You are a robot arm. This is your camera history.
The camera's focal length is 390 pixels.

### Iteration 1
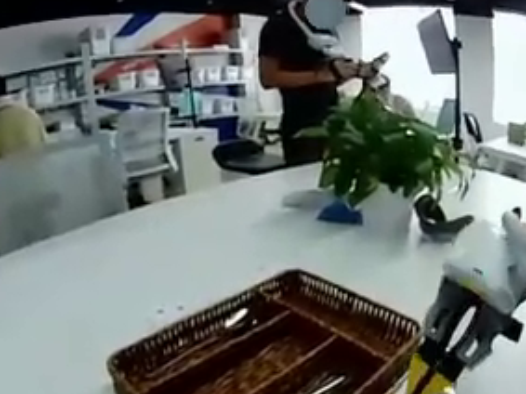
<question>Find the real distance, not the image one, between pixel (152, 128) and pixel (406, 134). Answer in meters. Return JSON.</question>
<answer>{"estimate_m": 2.5}</answer>
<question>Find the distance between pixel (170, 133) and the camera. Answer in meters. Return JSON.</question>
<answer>{"estimate_m": 3.4}</answer>

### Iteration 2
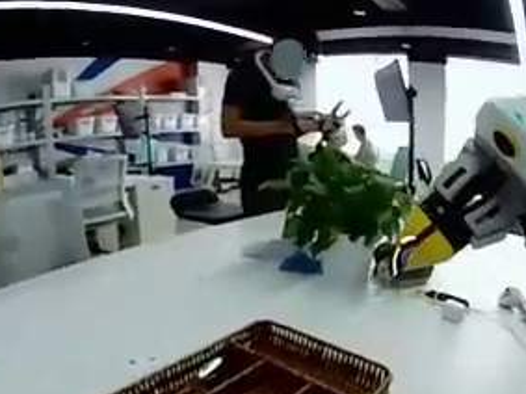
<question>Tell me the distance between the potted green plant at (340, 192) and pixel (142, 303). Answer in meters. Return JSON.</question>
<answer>{"estimate_m": 0.5}</answer>
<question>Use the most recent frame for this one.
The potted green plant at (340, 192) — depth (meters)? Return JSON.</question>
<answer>{"estimate_m": 0.9}</answer>
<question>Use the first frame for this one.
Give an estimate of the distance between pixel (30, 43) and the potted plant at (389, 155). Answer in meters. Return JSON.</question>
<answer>{"estimate_m": 5.3}</answer>
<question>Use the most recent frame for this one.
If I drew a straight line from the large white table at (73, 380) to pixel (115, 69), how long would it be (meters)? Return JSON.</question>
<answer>{"estimate_m": 5.8}</answer>
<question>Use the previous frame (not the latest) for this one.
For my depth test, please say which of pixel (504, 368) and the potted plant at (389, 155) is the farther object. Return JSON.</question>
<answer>{"estimate": "potted plant at (389, 155)"}</answer>
